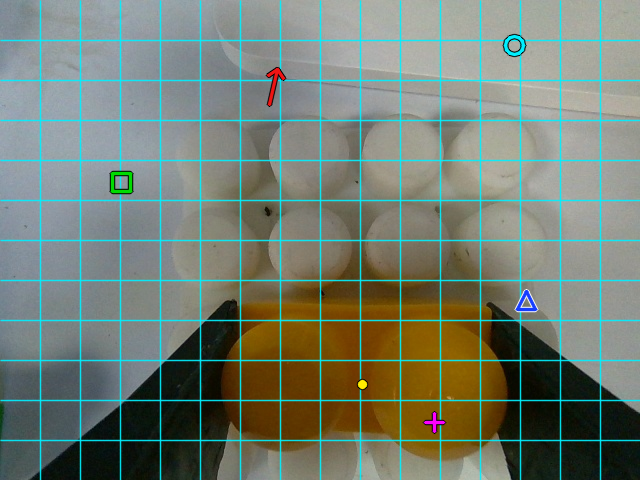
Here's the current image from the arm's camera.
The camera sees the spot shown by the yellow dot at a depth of 8.6 centimetres.
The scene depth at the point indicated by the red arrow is 15.6 centimetres.
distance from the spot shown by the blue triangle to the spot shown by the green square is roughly 15.2 centimetres
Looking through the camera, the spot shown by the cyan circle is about 15.6 centimetres away.
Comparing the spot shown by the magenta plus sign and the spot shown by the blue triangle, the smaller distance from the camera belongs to the spot shown by the magenta plus sign.
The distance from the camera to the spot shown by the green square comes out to 15.3 centimetres.
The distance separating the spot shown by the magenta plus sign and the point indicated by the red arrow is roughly 13.7 centimetres.
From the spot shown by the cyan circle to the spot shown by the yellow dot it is 14.6 centimetres.
